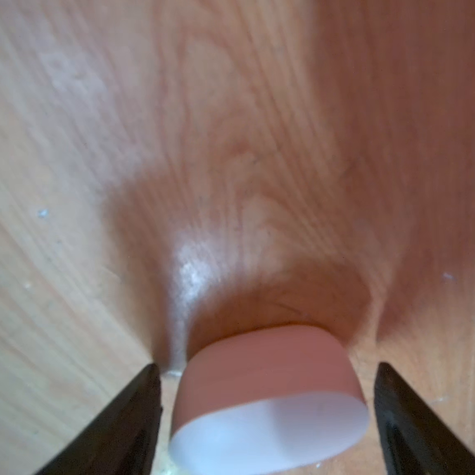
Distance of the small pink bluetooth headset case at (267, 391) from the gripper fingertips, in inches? 1.0 in
